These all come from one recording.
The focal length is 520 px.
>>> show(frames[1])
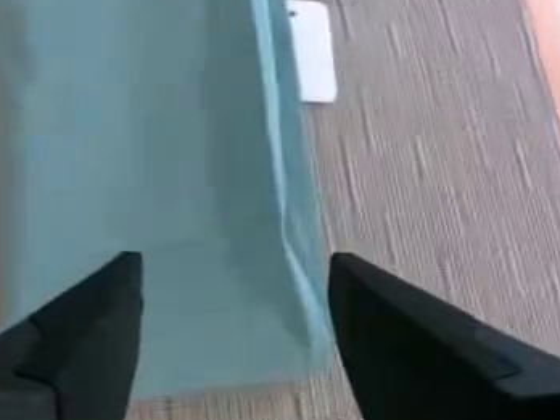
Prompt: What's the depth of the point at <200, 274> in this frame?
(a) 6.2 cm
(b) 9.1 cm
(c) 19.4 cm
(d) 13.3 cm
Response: c

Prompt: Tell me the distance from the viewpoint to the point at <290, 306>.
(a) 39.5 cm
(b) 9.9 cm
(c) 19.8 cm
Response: c

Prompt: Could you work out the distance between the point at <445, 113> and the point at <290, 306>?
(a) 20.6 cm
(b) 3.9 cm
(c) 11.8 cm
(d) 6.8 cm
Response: c

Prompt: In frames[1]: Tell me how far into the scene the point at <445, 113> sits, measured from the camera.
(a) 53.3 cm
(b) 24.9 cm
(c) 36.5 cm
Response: b

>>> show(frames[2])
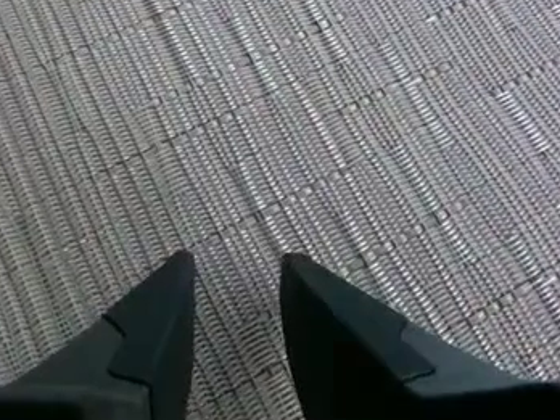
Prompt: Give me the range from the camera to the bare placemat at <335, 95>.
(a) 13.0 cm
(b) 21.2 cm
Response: a

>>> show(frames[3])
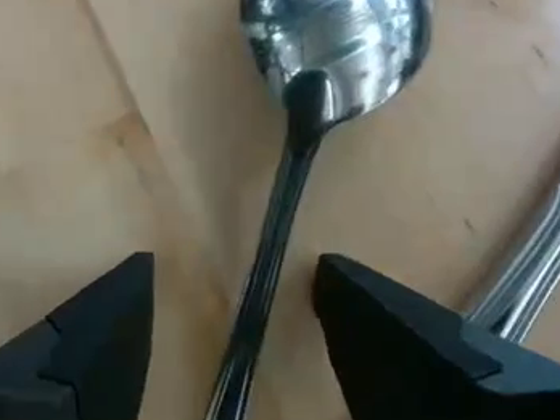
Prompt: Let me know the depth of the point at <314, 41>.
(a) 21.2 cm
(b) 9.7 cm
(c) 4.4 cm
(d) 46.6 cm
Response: b

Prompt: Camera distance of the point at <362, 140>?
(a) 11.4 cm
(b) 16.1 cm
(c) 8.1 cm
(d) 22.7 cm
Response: a

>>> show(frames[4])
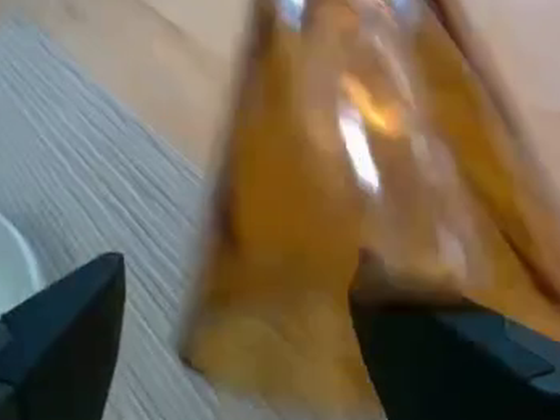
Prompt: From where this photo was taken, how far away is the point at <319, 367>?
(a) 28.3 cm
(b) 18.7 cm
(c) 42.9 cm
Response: b

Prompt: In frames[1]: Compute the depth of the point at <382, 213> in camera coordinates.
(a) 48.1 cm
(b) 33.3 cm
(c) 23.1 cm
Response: c

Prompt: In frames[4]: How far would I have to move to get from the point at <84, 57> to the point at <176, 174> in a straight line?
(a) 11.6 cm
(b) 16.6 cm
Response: b

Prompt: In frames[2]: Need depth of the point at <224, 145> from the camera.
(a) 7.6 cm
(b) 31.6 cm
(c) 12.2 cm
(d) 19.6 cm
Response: c

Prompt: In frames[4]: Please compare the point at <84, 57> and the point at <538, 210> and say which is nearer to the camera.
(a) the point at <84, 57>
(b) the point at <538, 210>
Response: b

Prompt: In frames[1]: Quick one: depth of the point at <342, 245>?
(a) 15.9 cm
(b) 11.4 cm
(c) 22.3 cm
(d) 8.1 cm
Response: c

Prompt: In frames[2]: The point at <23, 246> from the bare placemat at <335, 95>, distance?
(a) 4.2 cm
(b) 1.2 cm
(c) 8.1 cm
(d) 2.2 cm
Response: c

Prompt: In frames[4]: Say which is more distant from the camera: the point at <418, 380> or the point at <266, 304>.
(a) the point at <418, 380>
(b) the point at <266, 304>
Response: b

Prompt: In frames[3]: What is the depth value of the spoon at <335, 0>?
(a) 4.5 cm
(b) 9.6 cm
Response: b

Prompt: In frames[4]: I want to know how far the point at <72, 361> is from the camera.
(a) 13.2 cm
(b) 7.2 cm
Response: b

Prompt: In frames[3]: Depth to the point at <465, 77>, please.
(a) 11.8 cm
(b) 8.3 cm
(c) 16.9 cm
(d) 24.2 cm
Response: a

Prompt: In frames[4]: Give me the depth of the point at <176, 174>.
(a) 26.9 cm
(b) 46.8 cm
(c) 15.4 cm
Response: a

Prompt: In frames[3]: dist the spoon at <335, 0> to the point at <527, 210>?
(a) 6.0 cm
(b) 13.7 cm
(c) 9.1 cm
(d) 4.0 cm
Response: a

